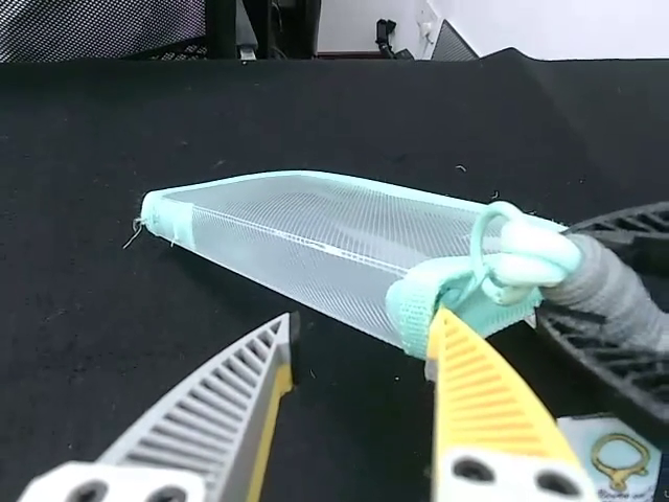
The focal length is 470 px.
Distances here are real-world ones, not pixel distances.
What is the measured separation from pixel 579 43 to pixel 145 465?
113.5cm

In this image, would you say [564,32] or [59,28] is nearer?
[59,28]

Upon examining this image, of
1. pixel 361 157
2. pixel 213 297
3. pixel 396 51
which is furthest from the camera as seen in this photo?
pixel 396 51

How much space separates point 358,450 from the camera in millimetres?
230

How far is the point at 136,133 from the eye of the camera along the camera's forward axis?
1.177ft

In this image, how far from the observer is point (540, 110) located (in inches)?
17.23

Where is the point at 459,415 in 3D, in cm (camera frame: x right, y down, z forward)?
(2.4, 3.0, 8.5)

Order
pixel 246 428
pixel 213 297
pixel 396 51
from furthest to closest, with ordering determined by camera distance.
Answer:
pixel 396 51, pixel 213 297, pixel 246 428

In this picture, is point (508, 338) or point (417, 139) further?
point (417, 139)

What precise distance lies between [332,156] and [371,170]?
0.032m

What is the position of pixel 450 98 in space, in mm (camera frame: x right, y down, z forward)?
(115, -133, 435)

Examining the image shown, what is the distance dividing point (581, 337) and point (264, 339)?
0.070 meters

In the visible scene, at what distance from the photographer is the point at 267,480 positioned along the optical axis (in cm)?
21.8

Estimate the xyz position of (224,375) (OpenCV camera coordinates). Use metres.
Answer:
(-0.021, 0.028, 0.100)

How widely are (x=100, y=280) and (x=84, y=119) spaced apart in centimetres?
15.4

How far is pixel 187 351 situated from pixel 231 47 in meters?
0.516

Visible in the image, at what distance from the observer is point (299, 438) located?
23.0 centimetres

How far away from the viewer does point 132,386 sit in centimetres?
23.8

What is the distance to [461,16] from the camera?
4.447ft

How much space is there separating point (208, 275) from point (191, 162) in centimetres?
10.3

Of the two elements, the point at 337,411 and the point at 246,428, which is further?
the point at 337,411

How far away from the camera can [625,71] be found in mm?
501

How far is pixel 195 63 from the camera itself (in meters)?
0.424
